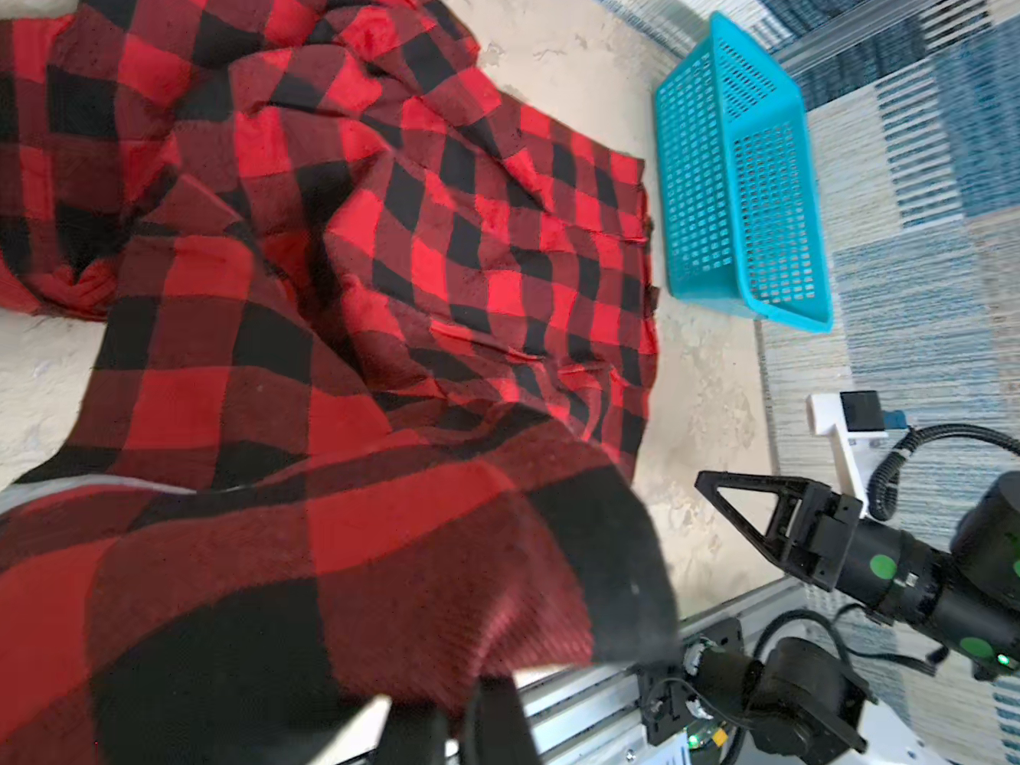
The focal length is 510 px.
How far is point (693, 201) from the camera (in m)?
0.63
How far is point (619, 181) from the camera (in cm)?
59.9
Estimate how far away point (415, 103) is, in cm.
43.4
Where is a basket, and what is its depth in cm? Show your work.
Pixel: (726, 201)
Opposite edges: (729, 21), (751, 316)
Apparent span = √((751 − 729)² + (316 − 21)²) = 296 px
Real span ≈ 35.6 cm
Depth = focal length × real span / apparent span = 510 × 35.6 / 296 = 61.3 cm
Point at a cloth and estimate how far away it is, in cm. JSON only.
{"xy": [236, 163], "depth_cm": 32.5}
